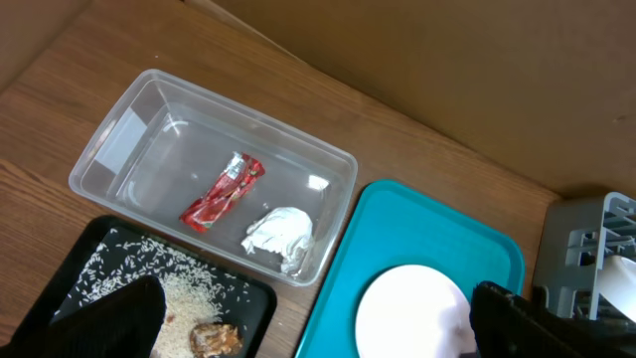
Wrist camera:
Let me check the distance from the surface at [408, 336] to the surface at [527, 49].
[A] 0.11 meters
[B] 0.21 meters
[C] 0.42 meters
[C]
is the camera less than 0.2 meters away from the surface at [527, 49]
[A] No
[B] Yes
[A]
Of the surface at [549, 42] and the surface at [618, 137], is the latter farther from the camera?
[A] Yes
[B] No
[A]
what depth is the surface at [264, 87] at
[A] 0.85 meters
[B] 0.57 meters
[B]
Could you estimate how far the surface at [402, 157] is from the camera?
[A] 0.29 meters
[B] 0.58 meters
[B]
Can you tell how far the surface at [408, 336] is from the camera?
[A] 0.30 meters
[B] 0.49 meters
[B]
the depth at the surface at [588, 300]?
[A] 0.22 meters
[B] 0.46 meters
[B]
